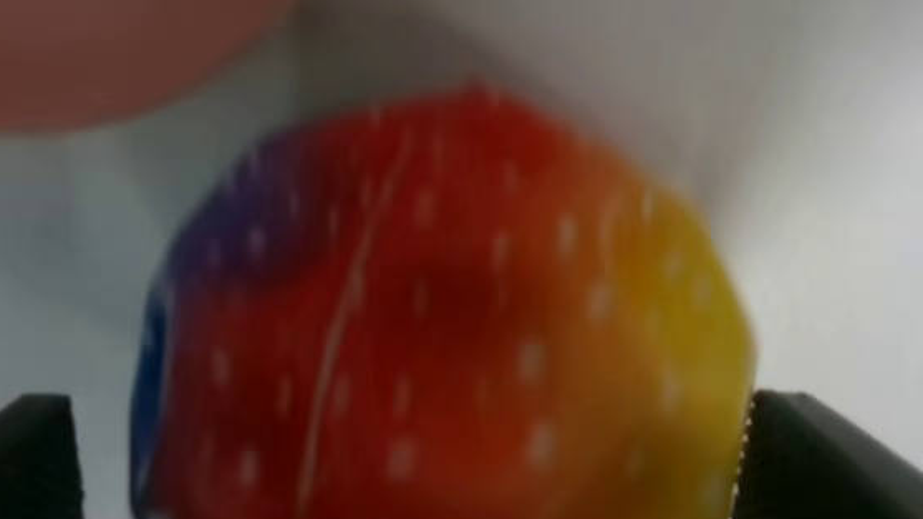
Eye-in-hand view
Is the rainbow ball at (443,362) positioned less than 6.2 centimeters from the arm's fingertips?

yes

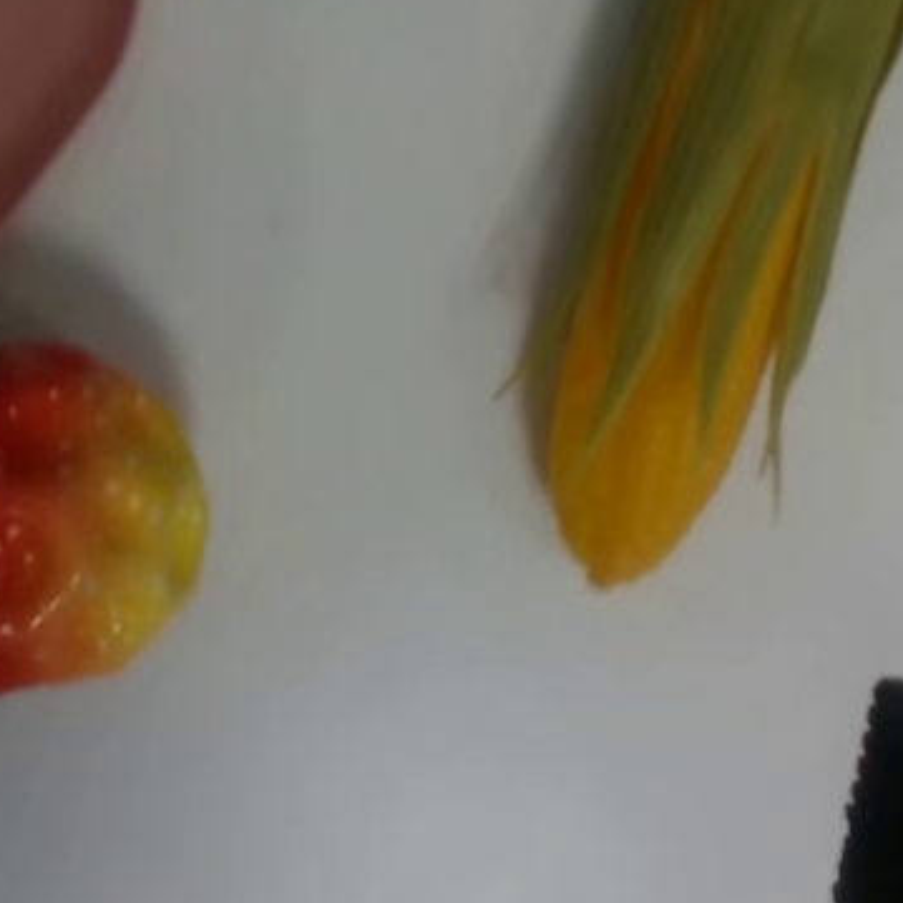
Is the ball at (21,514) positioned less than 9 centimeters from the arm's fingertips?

no

